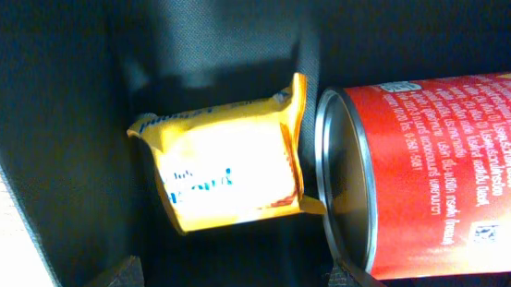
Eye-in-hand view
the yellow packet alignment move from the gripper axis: Left by 0.3 cm, up by 2.9 cm.
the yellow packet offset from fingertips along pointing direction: 3.3 cm.
